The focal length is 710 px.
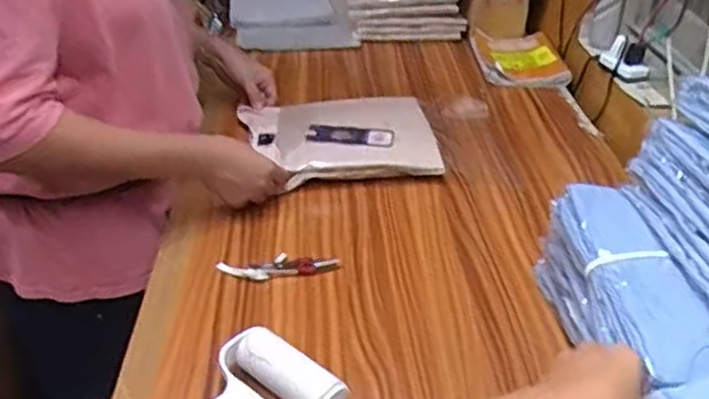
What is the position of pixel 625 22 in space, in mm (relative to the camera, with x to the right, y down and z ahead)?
(439, -286, 1145)

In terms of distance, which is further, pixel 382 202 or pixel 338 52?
pixel 338 52

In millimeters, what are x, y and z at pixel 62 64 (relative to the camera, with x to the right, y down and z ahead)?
(-288, -133, 699)

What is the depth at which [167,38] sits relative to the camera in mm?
770

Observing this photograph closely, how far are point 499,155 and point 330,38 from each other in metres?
0.546

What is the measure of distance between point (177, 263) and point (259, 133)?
10.92 inches

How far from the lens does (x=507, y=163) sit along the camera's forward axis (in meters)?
1.000

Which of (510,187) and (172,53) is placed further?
(510,187)

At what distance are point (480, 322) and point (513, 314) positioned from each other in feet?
0.130

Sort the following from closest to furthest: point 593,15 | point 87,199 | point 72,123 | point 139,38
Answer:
1. point 72,123
2. point 139,38
3. point 87,199
4. point 593,15

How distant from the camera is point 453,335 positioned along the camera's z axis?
69.8cm

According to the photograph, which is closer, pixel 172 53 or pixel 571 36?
pixel 172 53

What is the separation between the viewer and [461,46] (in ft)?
4.479

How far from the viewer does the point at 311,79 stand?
3.973 ft

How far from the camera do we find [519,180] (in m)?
0.958

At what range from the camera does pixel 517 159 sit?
1.007 m

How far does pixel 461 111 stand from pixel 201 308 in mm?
577

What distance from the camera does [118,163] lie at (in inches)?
29.78

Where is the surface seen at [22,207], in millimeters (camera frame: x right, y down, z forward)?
(-386, 10, 823)

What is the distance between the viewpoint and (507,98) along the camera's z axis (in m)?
1.185

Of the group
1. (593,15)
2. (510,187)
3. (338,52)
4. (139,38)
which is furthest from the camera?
(338,52)

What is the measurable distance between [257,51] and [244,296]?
0.714 meters

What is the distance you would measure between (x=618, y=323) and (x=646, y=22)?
0.685 m
